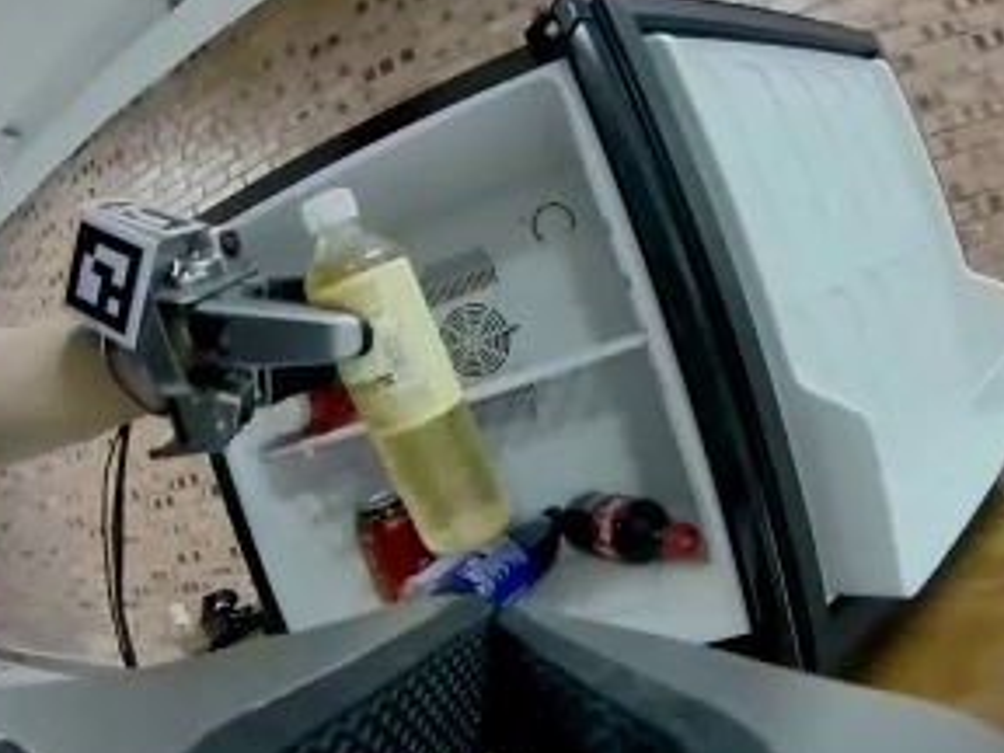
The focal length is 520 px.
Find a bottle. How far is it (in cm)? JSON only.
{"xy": [402, 381], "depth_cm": 27.0}
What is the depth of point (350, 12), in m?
1.667
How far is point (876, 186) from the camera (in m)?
0.430
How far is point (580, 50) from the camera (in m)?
0.338
